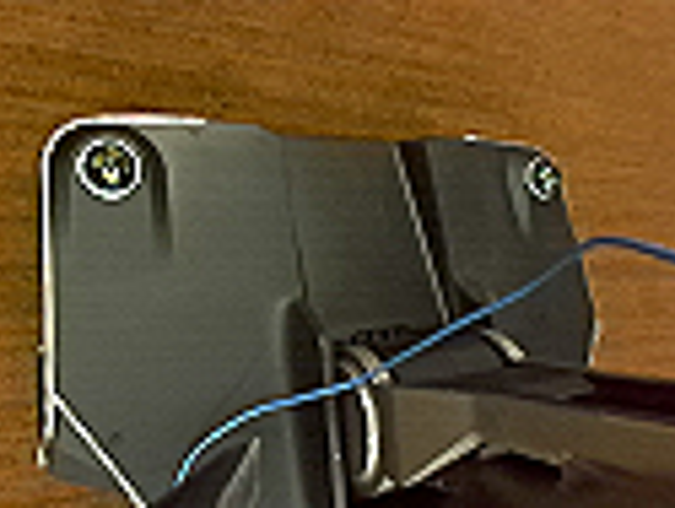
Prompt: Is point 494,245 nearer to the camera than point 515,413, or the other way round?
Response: point 515,413

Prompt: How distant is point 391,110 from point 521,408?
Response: about 0.648 m

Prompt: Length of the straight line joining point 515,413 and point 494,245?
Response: about 0.341 m

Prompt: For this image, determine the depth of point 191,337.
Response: about 0.434 m

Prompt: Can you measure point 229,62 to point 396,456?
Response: about 0.665 m

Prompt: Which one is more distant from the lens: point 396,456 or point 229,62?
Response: point 229,62

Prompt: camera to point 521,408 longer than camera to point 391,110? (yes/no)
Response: no

